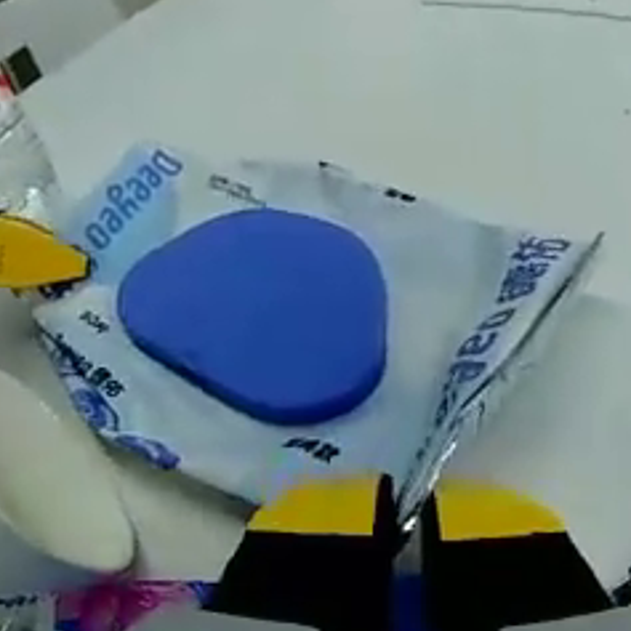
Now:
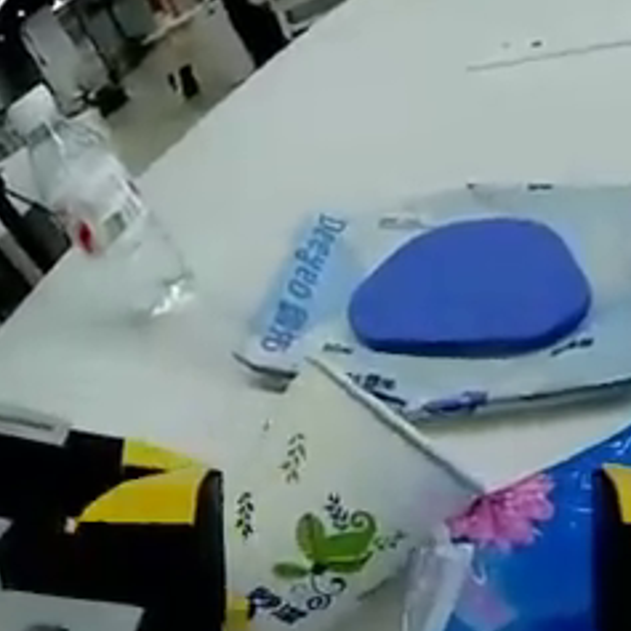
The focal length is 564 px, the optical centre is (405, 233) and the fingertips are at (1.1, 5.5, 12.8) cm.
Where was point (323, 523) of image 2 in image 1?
out of view
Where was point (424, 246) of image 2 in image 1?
[236, 227]
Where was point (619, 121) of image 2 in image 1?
[550, 116]
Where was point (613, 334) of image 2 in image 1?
[368, 451]
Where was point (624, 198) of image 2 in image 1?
[483, 245]
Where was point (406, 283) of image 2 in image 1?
[190, 270]
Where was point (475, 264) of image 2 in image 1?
[271, 276]
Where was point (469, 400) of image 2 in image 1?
[161, 458]
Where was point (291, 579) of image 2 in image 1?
out of view
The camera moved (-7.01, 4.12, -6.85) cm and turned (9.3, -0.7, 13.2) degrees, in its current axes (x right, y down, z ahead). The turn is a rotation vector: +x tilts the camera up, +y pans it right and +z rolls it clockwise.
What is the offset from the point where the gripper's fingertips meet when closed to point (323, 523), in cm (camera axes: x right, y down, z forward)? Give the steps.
In image 1: out of view, so can't triangulate
Depth: about 13.8 cm
Right of the camera: about -2.2 cm
Down from the camera: about 7.9 cm
Offset = (right, down, depth) - fingertips = (-2.2, 7.9, 13.8) - (1.1, 5.5, 12.8) = (-3.3, 2.4, 1.0) cm
Is that point where the fingertips would close? no
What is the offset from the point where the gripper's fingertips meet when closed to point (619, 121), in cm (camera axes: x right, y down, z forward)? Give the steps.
In image 1: (550, 116)
Lens distortion: too large to triangulate
Depth: about 32.1 cm
Right of the camera: about 13.0 cm
Down from the camera: about -6.8 cm
Offset = (right, down, depth) - fingertips = (13.0, -6.8, 32.1) - (1.1, 5.5, 12.8) = (11.9, -12.3, 19.3) cm
Is that point where the fingertips would close? no
